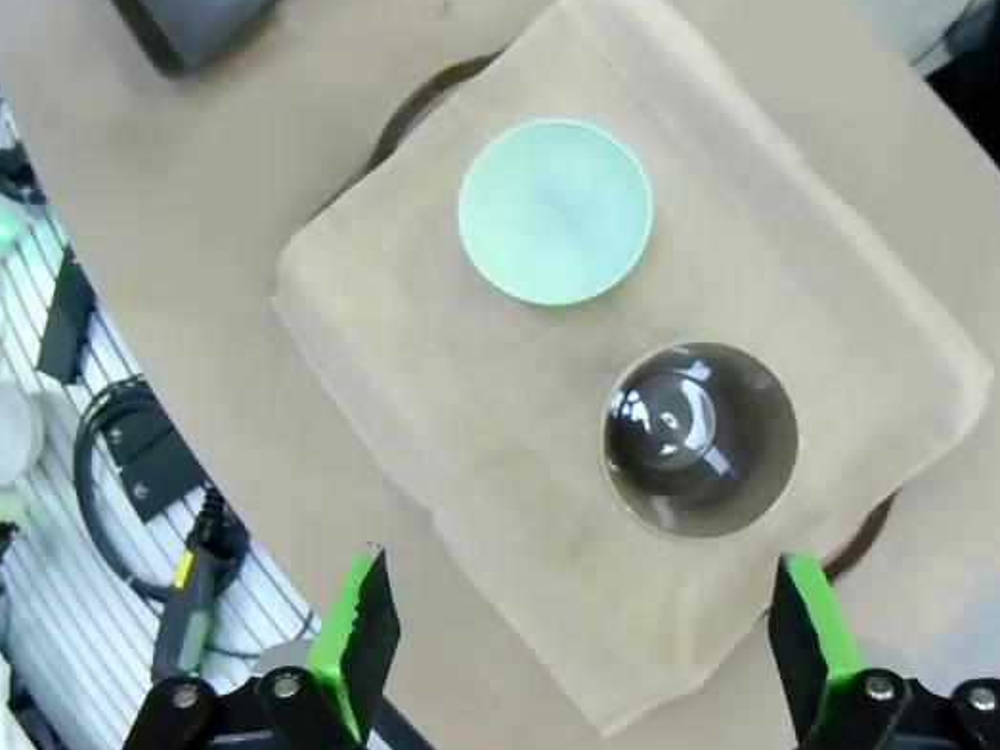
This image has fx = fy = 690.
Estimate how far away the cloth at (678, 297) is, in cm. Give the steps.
True span ~ 34.3 cm
Opposite edges: (432, 518), (816, 175)
Span in pixels = sqrt((816 - 432)**2 + (518 - 175)**2) = 515 px
Depth = focal length * true span / span in pixels = 690 * 34.3 / 515 = 46.0 cm
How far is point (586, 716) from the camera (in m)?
0.444
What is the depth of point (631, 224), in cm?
40.3
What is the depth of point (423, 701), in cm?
44.9
